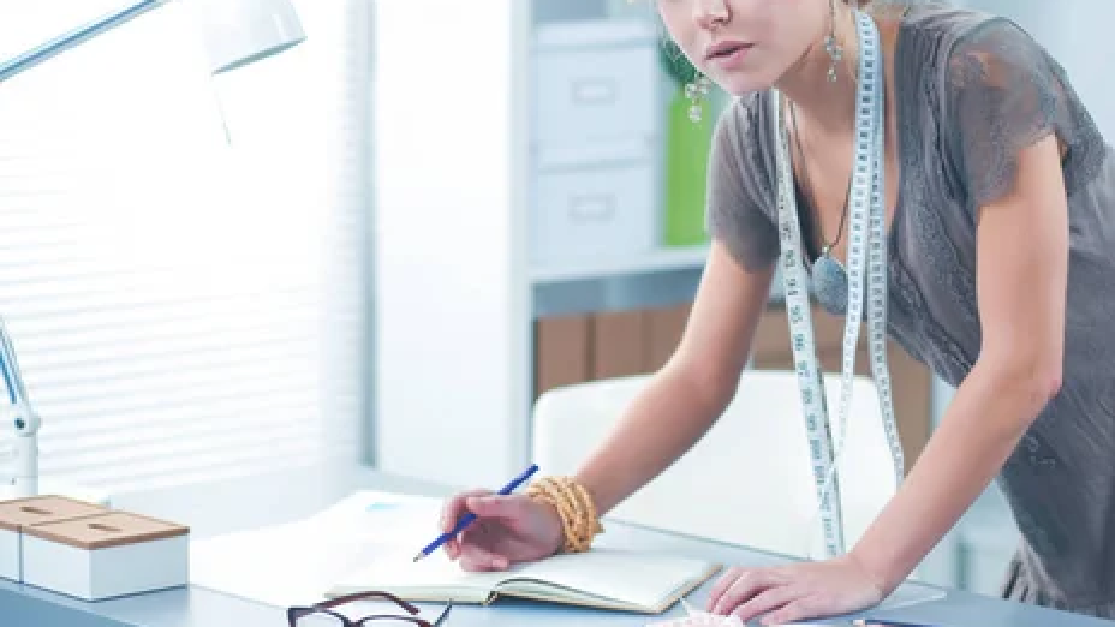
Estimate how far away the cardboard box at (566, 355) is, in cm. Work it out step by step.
Edge pixels: (562, 315), (562, 386)
Actual span ≈ 11.8 cm
Apparent span = 386 − 315 = 71 px
Focal length ≈ 2180 px
Depth = focal length × actual span ÷ apparent span = 2180 × 11.8 ÷ 71 = 362.3 cm
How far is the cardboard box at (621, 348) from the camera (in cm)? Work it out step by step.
Edge pixels: (617, 311), (617, 377)
Actual span ≈ 11.2 cm
Apparent span = 377 − 311 = 66 px
Depth = focal length × actual span ÷ apparent span = 2180 × 11.2 ÷ 66 = 369.9 cm
